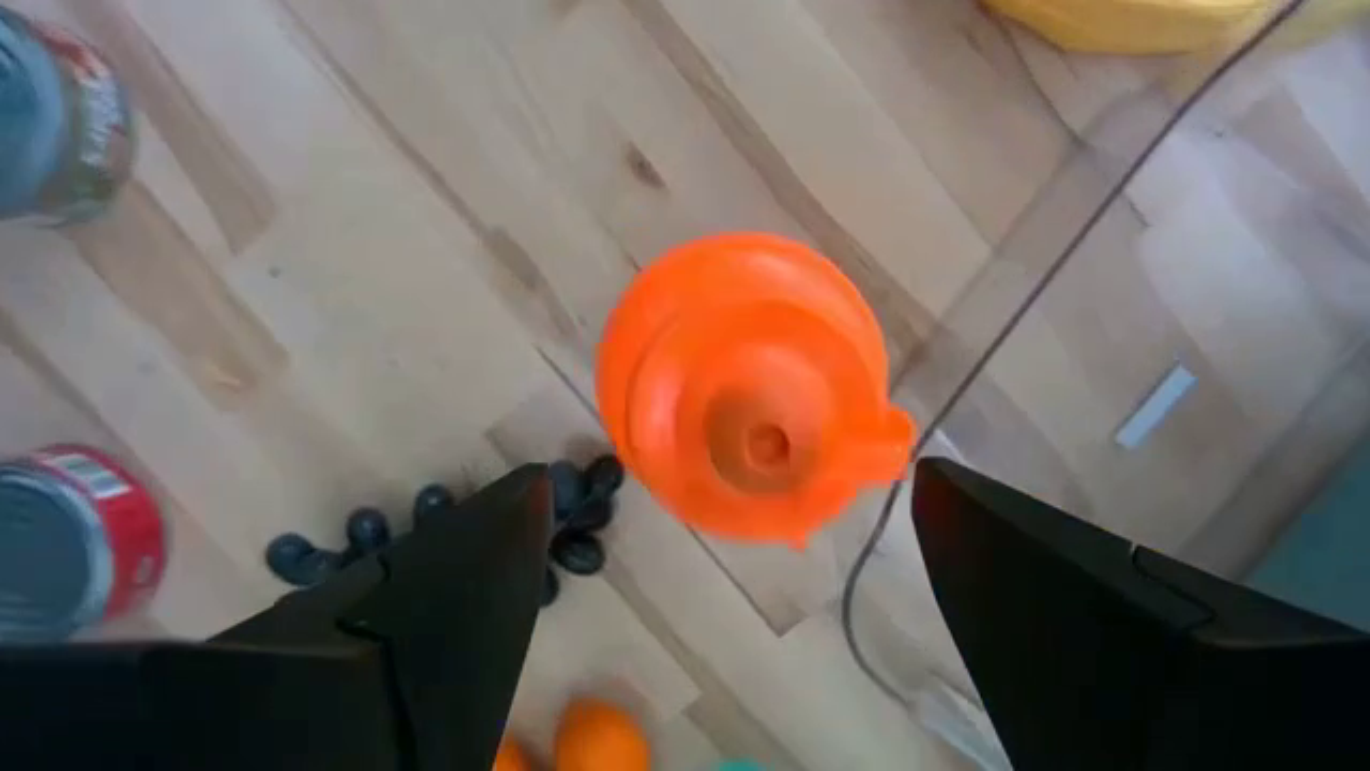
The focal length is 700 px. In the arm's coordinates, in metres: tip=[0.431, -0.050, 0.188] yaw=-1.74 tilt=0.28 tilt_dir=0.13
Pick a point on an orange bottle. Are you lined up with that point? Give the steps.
Orange bottle: at (739, 386)
Where the gripper would land: (749, 488)
Error right in the picture ≈ -0.002 m
Error up in the picture ≈ 0.017 m
Picture right, in the arm's axes = (cos(yaw), sin(yaw)) = (cos(-1.74), sin(-1.74)) = (-0.168, -0.986)
Picture up, in the arm's axes = (-sin(yaw), cos(yaw)) = (0.986, -0.168)
Move = error right × picture right + error up × picture up = -0.002 × (-0.168, -0.986) + 0.017 × (0.986, -0.168) = (0.017, -0.001) m
New position = tip + move = (0.431, -0.050) + (0.017, -0.001) = (0.448, -0.051) m
Length of the move = √(0.017² + (-0.001)²) = 0.017 m
Lined up (within 0.02 m)? 0.017 < 0.02, so yes
